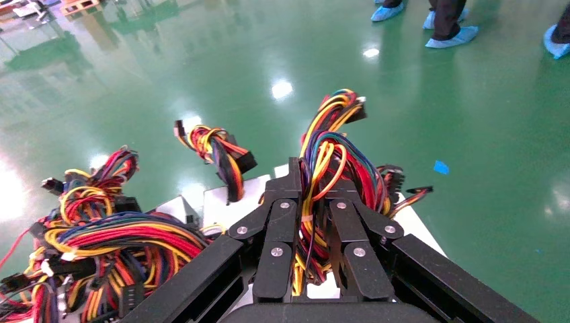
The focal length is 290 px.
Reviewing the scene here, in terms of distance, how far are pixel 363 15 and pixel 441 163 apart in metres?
1.470

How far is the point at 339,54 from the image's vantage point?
6.181 ft

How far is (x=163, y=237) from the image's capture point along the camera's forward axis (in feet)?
0.701

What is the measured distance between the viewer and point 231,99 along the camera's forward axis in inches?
71.13

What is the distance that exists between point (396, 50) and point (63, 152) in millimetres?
2163

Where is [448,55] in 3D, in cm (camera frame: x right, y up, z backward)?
(91.8, 62.3, -166.0)

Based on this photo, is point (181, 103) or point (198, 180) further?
point (181, 103)

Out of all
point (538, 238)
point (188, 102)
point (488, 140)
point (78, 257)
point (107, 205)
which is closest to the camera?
point (78, 257)

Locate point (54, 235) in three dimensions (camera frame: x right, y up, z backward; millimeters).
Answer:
(-145, -44, -181)

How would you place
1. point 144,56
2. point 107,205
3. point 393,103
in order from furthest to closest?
point 144,56, point 393,103, point 107,205

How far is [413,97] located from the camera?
4.905 ft

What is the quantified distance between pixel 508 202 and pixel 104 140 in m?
2.096

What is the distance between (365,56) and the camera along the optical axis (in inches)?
71.60

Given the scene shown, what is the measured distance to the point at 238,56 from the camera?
83.94 inches

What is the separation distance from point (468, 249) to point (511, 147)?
523 millimetres

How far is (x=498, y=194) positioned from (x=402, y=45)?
3.727ft

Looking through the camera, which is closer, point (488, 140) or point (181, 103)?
point (488, 140)

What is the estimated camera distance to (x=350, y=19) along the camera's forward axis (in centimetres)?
217.1

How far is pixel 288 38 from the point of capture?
217.5 centimetres

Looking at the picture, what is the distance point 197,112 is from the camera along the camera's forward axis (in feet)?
5.871

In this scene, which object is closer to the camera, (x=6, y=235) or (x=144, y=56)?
(x=6, y=235)

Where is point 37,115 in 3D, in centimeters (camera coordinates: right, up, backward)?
(-188.8, 37.3, -219.3)

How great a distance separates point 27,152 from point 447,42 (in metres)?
2.717
